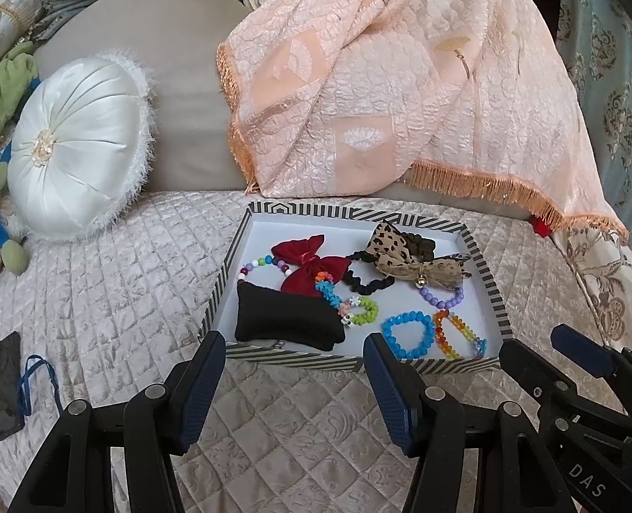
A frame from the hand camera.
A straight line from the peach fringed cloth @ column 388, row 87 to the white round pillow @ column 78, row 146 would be 511 mm long.
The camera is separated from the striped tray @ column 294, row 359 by 240 mm.
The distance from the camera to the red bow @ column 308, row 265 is 330 mm.
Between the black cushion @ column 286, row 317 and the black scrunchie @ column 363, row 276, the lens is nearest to the black cushion.
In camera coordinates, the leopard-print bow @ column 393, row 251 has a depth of 332 mm.
